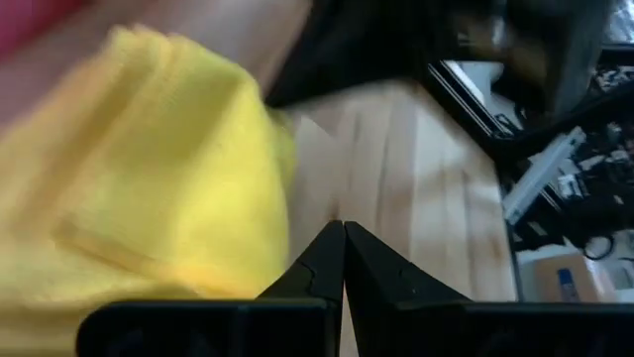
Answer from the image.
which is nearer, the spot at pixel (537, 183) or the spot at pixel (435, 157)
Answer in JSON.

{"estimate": "spot at pixel (435, 157)"}

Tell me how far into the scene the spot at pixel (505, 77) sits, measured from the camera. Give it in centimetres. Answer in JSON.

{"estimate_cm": 16.5}

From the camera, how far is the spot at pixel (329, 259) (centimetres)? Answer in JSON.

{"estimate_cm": 7.5}

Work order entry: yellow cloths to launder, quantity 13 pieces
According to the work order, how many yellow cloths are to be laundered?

The work order lists 13 pieces.

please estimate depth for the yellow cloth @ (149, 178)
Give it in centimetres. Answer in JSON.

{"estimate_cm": 12.8}

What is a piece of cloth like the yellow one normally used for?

A cloth like that is often used for wiping or drying things.

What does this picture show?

It shows a crumpled yellow cloth on a light wooden surface, with black gripper parts in view and a cluttered area off to the right.

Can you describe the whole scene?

A blurry, crumpled piece of yellow fabric takes up much of the left side, lying on a pale wooden surface. Dark gripper parts show at the bottom edge, and another blurred black shape reaches in from the top. On the right, beyond the wood, there is a jumble of small dark and light items.

